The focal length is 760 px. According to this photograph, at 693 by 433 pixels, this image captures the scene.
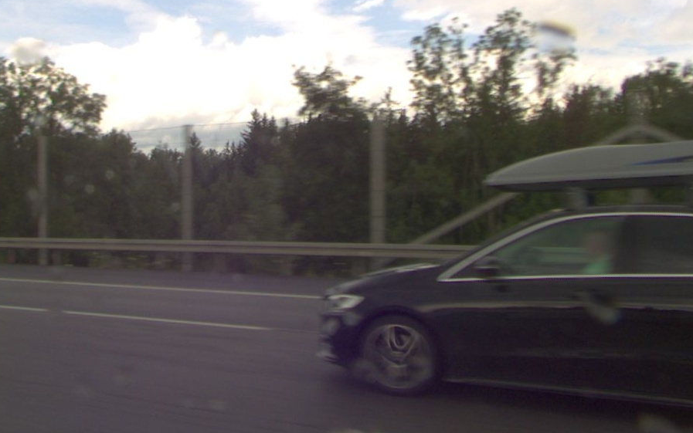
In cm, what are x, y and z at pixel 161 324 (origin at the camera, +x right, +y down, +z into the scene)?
(-248, 140, 993)

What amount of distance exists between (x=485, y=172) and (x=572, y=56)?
931 centimetres

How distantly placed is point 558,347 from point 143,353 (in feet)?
13.8

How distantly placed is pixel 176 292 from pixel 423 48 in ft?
147

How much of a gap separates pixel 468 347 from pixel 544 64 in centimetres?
5489

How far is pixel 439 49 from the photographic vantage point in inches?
2235

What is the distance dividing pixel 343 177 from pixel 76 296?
30.9 metres

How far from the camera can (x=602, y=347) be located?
5793 millimetres

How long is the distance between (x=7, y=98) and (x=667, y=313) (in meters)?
55.6

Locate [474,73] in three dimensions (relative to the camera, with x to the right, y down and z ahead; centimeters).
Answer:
(937, -1038, 5972)

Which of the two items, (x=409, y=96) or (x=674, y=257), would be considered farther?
(x=409, y=96)

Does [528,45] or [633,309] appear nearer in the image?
[633,309]

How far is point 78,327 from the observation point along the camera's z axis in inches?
375

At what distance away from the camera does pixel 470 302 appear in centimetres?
624

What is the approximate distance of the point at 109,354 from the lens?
771 cm

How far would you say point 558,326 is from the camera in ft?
19.1

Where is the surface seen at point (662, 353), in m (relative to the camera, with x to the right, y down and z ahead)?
(2.10, 0.89, 5.62)

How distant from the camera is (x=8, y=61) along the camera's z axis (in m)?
53.4

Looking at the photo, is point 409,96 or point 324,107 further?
point 409,96

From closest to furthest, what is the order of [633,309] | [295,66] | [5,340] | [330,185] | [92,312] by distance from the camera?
[633,309], [5,340], [92,312], [330,185], [295,66]

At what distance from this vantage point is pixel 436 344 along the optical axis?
6.27m

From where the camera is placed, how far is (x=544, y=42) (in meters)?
53.8

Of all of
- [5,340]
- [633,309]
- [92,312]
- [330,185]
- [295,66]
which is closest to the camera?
[633,309]
